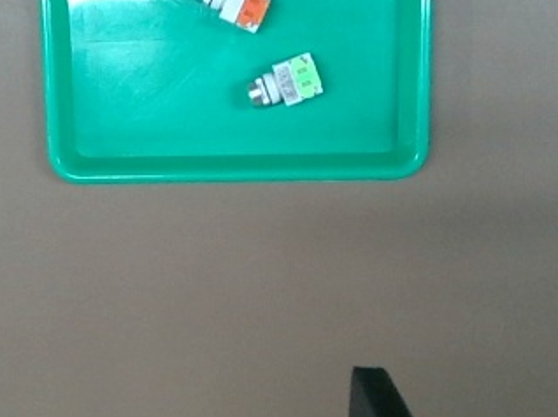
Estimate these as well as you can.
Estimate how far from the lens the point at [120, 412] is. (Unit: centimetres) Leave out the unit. 67.9
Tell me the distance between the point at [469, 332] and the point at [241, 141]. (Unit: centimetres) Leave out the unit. 28.7
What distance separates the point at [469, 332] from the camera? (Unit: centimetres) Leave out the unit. 69.0
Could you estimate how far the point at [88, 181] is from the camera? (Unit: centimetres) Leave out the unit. 60.4
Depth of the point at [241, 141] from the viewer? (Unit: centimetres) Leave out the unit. 62.6
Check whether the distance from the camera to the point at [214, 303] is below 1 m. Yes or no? Yes
